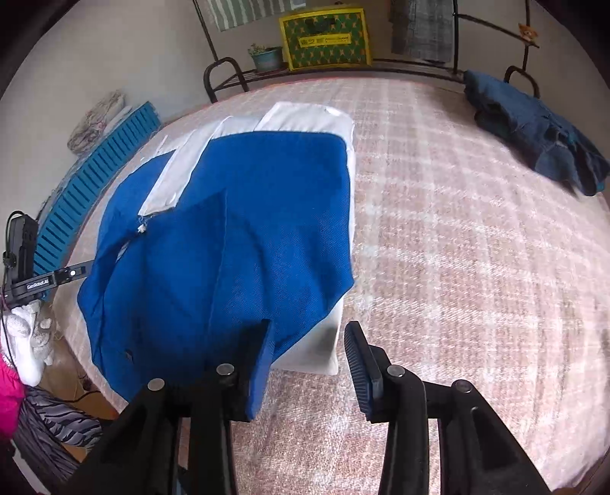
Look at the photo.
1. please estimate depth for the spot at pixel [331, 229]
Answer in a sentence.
I'd say 150mm.
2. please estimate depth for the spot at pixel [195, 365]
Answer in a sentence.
I'd say 122mm.
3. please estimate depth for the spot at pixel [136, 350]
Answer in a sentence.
I'd say 128mm.
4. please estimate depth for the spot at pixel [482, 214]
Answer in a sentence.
I'd say 172mm.
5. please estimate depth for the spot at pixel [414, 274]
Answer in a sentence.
I'd say 159mm.
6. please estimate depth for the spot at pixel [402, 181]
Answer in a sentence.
I'd say 205mm.
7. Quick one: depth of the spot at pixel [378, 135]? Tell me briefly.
Maybe 250mm.
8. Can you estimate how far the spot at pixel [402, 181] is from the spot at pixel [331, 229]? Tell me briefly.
roughly 110mm
